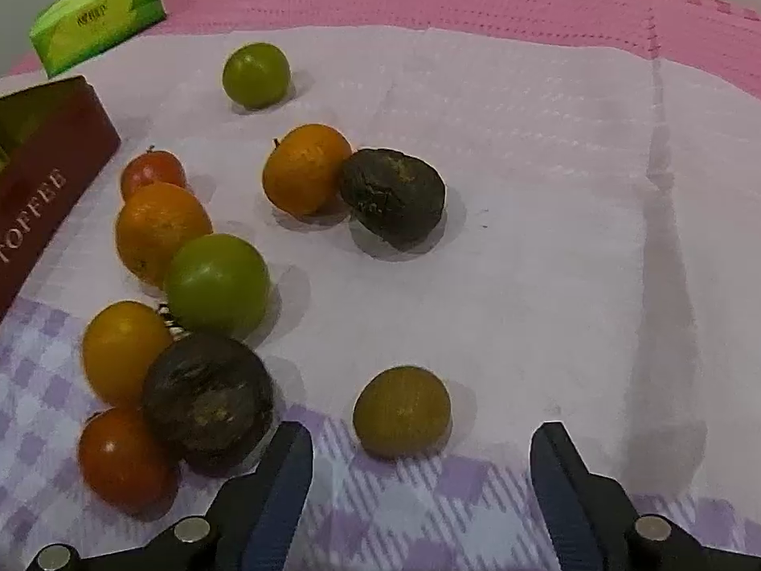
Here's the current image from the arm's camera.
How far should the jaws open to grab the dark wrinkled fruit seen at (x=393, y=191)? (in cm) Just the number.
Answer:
3.8
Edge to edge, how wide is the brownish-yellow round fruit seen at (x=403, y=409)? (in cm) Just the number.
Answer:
2.7
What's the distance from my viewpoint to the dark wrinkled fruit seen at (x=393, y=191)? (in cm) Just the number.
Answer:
15.7
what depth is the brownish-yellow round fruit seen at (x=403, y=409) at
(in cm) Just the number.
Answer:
12.3
